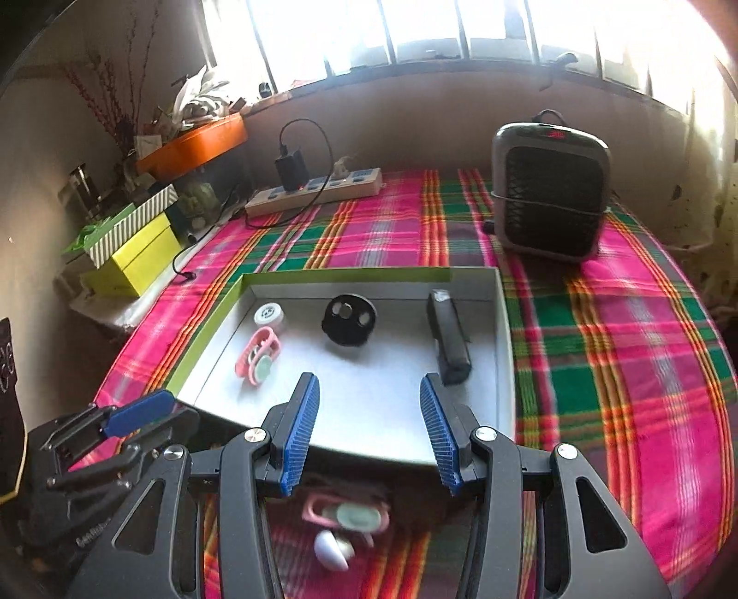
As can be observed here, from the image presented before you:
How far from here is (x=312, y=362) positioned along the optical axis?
219mm

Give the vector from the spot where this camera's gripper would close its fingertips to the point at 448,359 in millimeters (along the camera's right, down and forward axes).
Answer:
(48, -6, 36)

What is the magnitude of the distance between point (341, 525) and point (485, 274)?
0.640 feet

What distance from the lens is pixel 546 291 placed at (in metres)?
0.22

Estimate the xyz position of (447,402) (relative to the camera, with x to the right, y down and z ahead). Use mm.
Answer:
(28, 33, 93)

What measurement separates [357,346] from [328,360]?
0.086 ft

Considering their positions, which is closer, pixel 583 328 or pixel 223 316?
pixel 583 328

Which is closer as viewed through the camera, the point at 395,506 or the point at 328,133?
the point at 395,506

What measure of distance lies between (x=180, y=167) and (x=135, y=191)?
8.63 inches

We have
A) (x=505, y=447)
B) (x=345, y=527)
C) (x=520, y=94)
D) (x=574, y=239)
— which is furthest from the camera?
(x=520, y=94)

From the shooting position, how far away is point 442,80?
0.38 meters

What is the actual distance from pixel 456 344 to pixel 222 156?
2.051ft

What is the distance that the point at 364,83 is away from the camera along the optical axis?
42.6 centimetres

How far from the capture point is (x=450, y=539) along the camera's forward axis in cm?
11.2

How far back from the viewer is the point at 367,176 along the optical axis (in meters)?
0.44

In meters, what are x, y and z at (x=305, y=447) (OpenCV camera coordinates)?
(-0.021, 0.048, 0.089)

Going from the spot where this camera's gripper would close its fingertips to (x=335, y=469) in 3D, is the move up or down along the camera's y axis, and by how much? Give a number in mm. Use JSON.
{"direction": "down", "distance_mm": 59}

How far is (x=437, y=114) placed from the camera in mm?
432

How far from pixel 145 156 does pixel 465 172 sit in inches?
27.29

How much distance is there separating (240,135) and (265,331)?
0.53 meters

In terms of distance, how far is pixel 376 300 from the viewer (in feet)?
0.83

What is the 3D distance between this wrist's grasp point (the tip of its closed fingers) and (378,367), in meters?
0.07

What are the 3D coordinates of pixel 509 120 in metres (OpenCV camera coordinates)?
(0.266, -0.352, 0.393)

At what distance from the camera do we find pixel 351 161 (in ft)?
1.63

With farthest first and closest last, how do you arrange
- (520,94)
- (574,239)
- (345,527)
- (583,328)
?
(520,94) > (574,239) > (583,328) > (345,527)

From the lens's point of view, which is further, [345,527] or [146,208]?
[146,208]

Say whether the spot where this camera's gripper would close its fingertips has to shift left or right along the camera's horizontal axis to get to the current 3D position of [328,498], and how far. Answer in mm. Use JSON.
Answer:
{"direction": "left", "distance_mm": 21}
